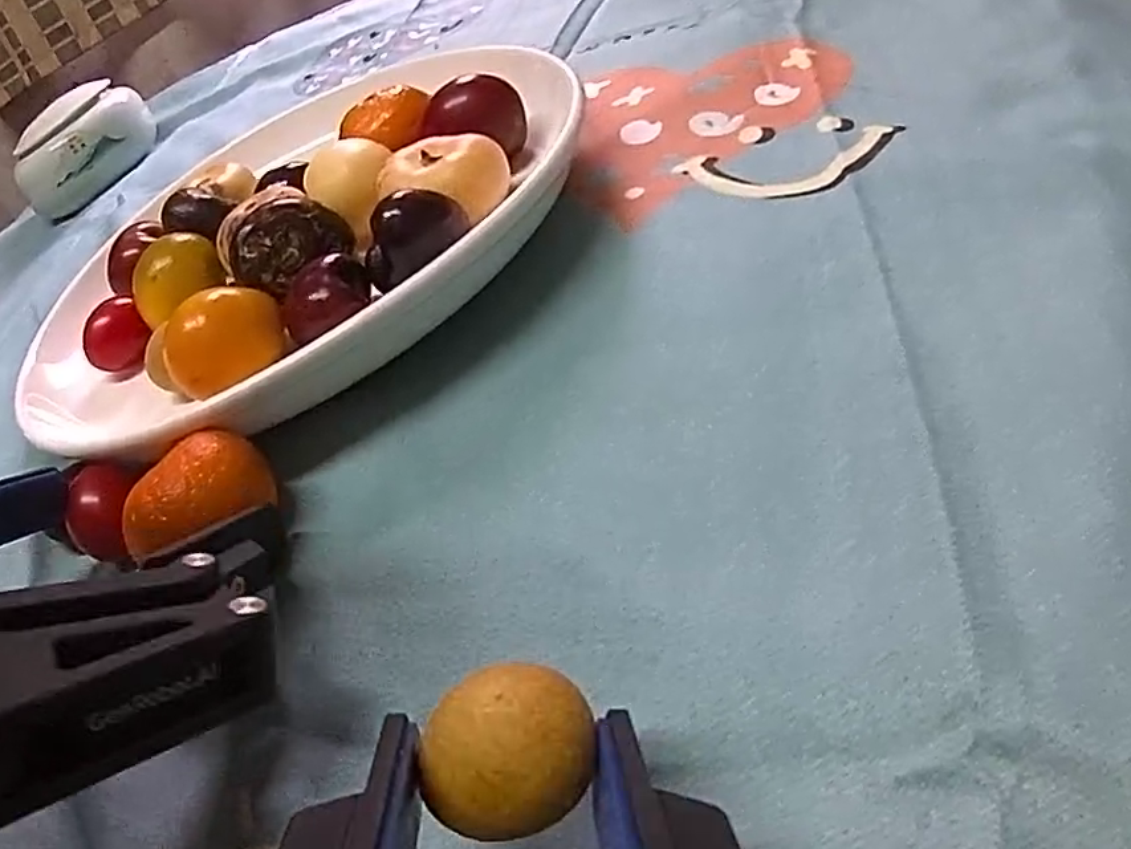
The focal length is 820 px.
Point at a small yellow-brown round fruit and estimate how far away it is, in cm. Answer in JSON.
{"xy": [507, 751], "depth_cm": 10.7}
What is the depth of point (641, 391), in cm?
20.0
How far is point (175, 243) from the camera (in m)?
0.286
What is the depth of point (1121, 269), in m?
0.157
